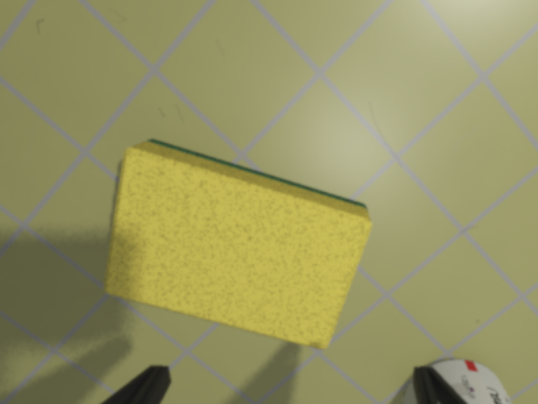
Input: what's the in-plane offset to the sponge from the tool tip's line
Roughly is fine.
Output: 0.03 m to the left, 0.01 m up.
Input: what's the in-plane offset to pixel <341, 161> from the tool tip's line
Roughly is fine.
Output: 0.01 m to the right, 0.04 m up.
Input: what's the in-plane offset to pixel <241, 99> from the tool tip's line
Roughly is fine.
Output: 0.03 m to the left, 0.06 m up.
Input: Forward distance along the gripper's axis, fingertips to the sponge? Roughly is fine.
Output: 0.07 m.
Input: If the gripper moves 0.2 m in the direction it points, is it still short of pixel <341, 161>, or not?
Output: Nope.
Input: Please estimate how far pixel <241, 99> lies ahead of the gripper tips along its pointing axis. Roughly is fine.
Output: 0.10 m.
